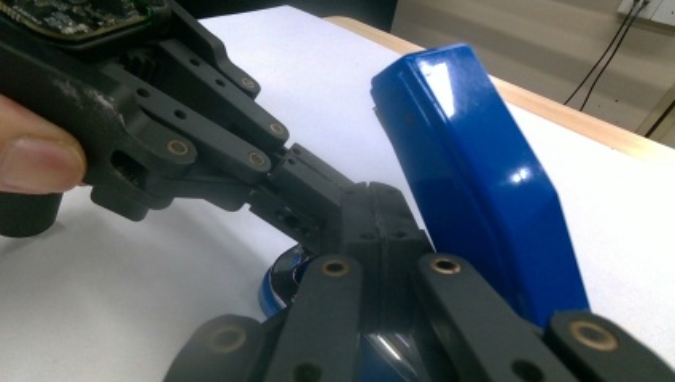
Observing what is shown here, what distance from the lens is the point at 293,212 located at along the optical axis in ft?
0.35

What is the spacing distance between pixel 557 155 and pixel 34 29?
0.28 meters

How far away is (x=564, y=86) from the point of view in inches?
45.83

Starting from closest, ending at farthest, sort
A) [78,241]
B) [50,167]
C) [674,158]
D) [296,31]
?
[50,167], [78,241], [674,158], [296,31]

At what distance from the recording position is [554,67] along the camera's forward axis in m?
1.15

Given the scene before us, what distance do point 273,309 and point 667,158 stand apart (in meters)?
0.36

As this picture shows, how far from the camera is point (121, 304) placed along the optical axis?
133 millimetres

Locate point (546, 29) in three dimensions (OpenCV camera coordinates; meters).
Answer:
(0.683, -0.525, 1.118)

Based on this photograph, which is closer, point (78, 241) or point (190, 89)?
point (190, 89)

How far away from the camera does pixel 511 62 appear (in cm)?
122.6

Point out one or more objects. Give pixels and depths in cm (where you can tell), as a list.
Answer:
- blue stapler [478, 174]
- circuit board [72, 16]: 8.2 cm

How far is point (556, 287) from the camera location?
0.07m

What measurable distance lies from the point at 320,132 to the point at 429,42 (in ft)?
4.34

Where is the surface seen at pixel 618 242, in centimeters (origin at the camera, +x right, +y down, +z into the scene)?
(15.0, 2.8, 18.3)

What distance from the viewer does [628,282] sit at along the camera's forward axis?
6.45 inches

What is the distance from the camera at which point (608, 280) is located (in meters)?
0.16

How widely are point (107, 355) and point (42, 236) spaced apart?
72 mm
